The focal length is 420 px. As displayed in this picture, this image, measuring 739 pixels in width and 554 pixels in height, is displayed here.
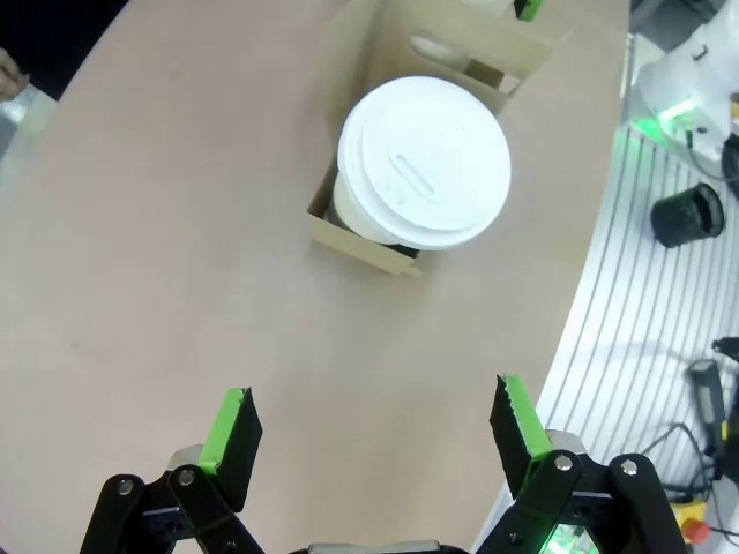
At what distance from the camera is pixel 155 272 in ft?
1.152

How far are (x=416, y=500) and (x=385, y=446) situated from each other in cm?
6.4

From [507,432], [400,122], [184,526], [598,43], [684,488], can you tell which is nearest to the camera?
[184,526]

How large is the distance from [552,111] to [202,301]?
409 mm

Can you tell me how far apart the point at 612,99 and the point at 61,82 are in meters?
0.676

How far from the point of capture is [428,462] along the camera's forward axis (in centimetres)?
35.7

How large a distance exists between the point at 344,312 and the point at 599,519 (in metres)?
0.290

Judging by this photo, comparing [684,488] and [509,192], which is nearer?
[509,192]

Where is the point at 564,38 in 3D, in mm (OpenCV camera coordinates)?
(242, -304, 419)

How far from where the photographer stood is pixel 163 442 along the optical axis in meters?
0.336

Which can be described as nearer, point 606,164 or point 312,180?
point 312,180

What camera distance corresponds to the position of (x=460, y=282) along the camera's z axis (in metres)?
0.375

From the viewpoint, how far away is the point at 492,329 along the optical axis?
0.374 m

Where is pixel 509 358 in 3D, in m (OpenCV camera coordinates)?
(0.131, 0.070, 0.373)

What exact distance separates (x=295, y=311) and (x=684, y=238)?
61.7 cm

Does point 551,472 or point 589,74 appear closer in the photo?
point 551,472

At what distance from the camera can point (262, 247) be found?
36.2 centimetres

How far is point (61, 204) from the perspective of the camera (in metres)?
0.345

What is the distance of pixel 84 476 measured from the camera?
1.057 feet

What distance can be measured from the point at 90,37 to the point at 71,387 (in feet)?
1.366

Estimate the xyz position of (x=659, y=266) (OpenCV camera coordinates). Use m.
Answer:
(0.495, -0.029, 0.593)

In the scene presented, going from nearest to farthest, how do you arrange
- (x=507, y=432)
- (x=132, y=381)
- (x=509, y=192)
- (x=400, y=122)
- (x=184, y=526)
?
(x=184, y=526)
(x=507, y=432)
(x=400, y=122)
(x=132, y=381)
(x=509, y=192)

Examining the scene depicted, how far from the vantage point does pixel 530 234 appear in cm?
38.7
